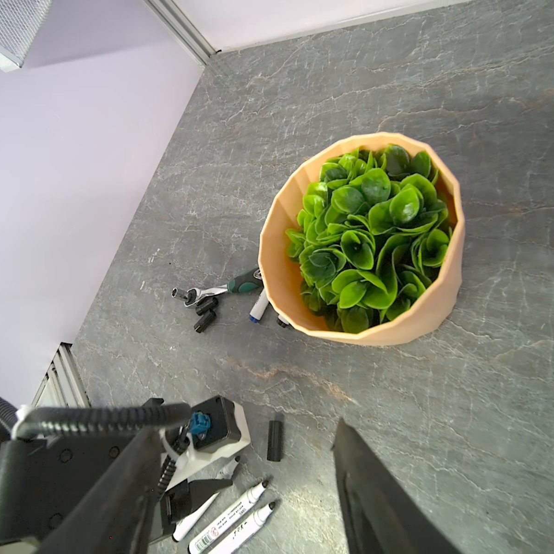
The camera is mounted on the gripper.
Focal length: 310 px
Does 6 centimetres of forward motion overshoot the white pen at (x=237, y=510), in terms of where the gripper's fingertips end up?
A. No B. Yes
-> A
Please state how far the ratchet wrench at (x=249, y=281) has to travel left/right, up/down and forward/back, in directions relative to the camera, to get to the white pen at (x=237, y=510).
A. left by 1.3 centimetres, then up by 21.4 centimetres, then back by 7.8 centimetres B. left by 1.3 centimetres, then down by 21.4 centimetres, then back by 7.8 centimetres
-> B
